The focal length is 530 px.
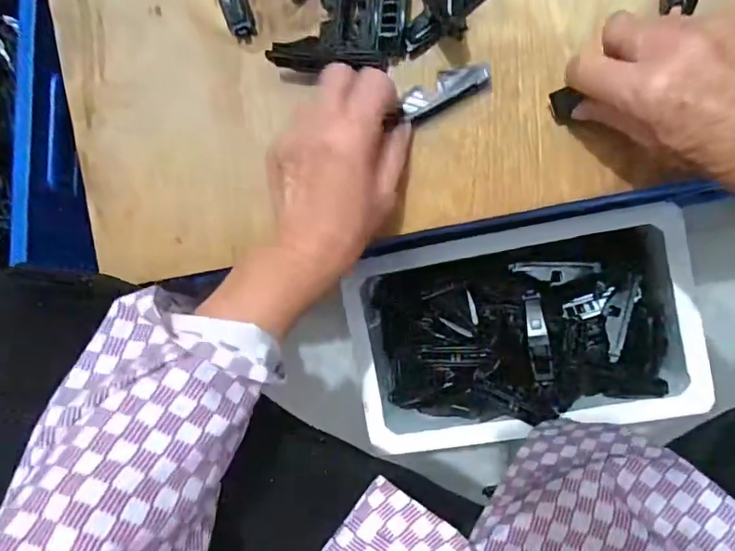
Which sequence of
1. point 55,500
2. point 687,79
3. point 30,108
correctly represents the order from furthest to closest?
point 30,108 → point 687,79 → point 55,500

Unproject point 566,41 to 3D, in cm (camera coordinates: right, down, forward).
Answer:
(13.3, -15.5, 35.0)

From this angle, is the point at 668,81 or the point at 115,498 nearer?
the point at 115,498

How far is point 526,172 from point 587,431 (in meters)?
0.20

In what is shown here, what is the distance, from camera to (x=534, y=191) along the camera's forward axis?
35.6 centimetres

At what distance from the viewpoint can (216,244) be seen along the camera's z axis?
404mm

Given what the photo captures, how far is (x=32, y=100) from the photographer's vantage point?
452 millimetres

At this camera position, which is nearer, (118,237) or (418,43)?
(418,43)

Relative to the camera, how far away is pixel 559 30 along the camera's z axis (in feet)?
1.15

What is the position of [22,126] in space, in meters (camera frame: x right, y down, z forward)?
(-0.278, -0.119, 0.447)

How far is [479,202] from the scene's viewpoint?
0.37 meters

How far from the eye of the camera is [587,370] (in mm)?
465

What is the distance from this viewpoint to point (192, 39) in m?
0.40

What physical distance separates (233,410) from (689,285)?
38.6 centimetres

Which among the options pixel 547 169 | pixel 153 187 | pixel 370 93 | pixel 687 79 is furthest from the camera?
pixel 153 187

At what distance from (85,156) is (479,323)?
0.36 metres

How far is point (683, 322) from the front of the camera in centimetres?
43.9

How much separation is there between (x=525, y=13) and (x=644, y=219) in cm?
20.5

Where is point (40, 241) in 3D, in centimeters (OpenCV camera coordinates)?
(-28.2, -2.9, 47.2)

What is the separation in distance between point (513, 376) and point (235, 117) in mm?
320

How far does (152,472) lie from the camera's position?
247 mm

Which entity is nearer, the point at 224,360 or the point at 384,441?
the point at 224,360

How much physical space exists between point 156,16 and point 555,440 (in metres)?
0.43
